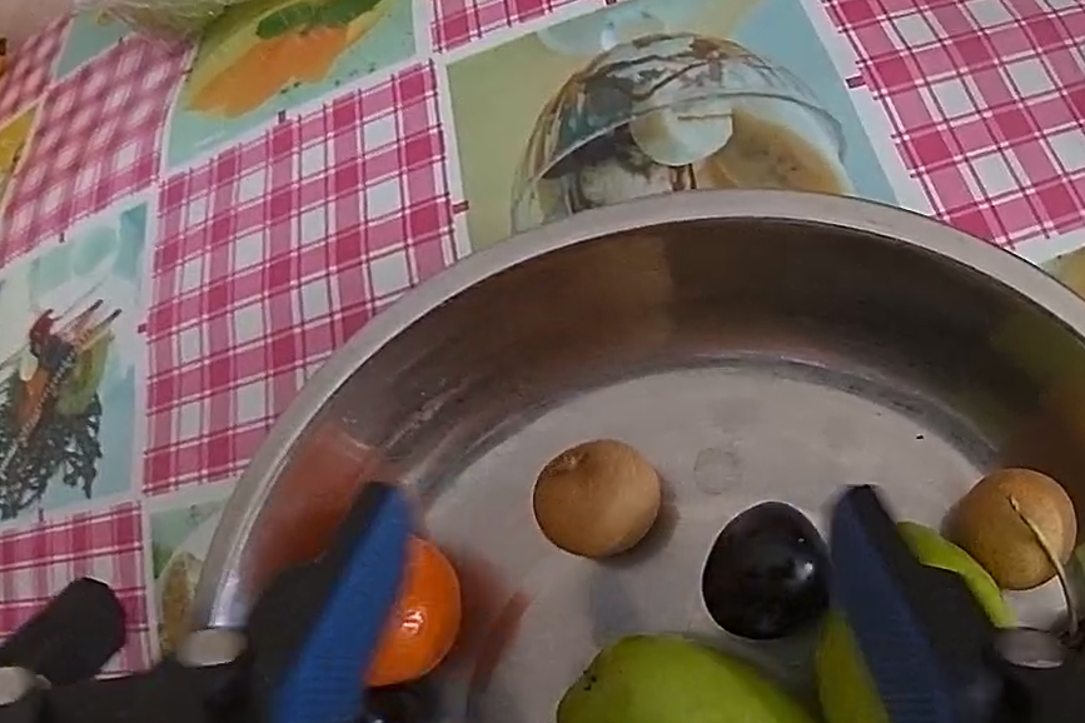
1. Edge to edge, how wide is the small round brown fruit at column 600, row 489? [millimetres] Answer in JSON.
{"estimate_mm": 27}
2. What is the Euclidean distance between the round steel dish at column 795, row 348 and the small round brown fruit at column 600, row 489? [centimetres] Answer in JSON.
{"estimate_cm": 5.6}
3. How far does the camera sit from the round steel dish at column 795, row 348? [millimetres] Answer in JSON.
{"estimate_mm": 174}
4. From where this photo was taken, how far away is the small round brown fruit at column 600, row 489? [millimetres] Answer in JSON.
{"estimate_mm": 157}
